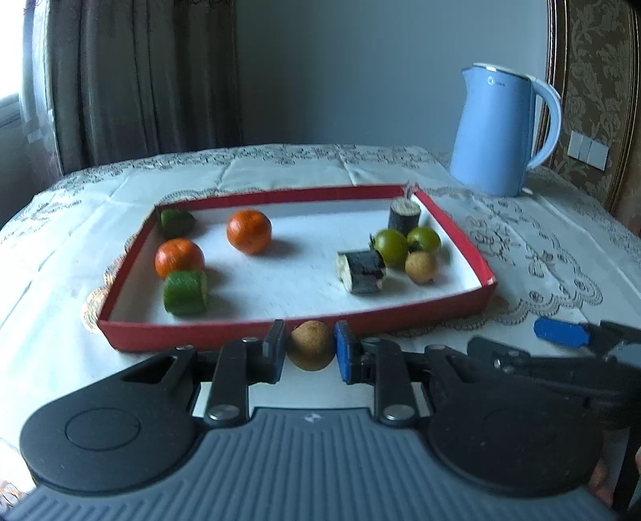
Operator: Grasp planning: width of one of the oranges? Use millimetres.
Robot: 43 millimeters
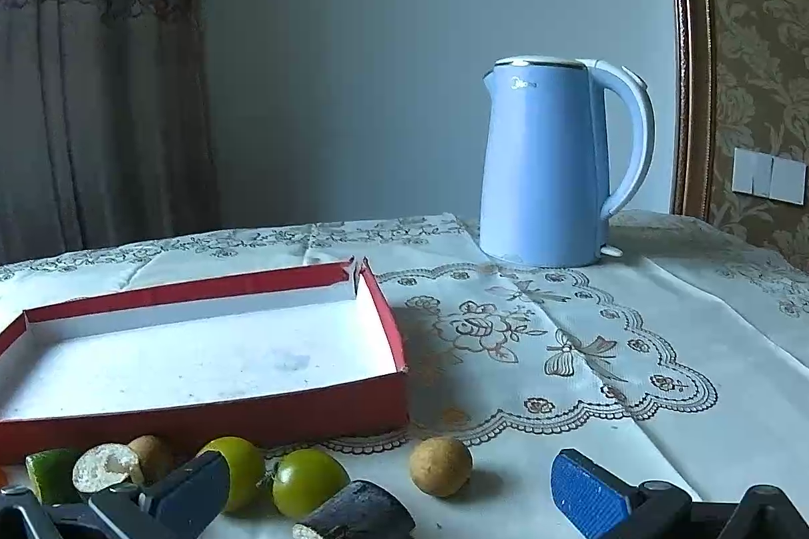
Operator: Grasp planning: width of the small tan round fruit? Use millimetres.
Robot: 29 millimeters
